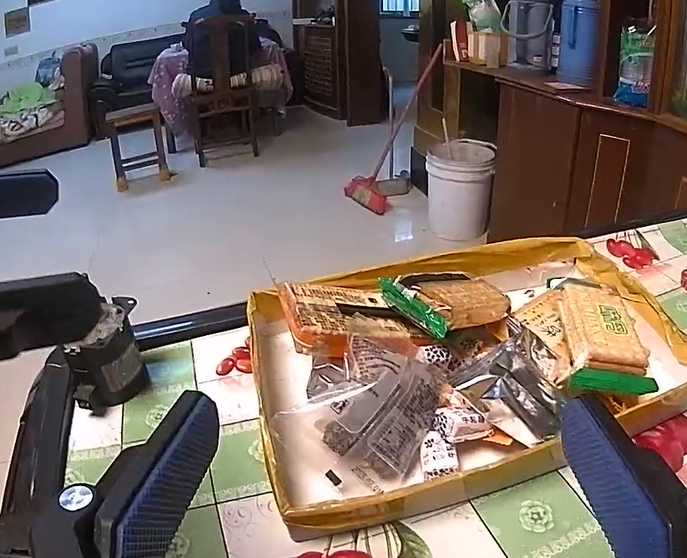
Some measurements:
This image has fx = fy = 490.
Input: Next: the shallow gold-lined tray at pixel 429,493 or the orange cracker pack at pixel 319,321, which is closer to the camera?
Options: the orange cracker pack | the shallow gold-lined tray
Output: the shallow gold-lined tray
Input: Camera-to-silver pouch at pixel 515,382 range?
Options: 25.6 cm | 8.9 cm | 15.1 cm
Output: 25.6 cm
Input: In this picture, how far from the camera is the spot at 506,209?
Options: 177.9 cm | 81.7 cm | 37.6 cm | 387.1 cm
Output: 177.9 cm
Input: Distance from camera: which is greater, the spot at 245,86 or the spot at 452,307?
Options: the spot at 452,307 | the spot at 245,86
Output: the spot at 245,86
